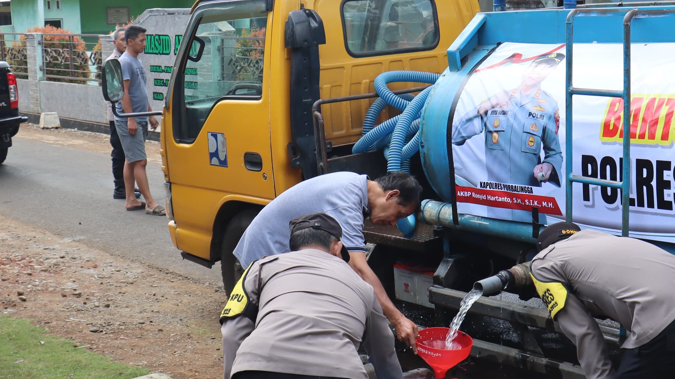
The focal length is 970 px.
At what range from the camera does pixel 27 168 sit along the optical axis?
1411 centimetres

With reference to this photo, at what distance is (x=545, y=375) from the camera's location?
16.1 feet

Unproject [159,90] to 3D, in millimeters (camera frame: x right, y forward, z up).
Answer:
(-2578, 14367, 1431)

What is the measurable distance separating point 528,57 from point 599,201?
955mm

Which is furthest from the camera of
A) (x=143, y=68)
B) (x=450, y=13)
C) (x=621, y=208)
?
(x=143, y=68)

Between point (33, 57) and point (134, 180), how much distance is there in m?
10.3

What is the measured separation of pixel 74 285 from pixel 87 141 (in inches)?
372

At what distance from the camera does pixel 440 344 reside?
449 cm

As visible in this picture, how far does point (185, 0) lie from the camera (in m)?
30.5

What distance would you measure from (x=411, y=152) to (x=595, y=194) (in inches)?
51.1

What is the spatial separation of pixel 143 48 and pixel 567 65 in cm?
709

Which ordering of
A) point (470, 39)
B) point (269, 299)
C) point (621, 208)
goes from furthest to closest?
point (470, 39), point (621, 208), point (269, 299)

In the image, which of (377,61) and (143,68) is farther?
(143,68)

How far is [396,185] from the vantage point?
471 centimetres

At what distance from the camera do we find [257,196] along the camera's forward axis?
617cm

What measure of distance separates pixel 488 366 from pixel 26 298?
3.72 m

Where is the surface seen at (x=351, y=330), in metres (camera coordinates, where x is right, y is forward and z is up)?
(0.05, 3.54, -0.51)

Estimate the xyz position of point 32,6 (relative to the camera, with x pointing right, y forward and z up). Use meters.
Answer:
(-9.91, 32.56, 5.91)

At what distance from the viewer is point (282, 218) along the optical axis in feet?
15.7

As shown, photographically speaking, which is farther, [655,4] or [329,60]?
[329,60]

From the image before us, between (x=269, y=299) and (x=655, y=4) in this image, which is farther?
(x=655, y=4)

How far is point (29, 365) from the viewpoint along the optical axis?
19.3 feet

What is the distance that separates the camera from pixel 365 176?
4.88 metres
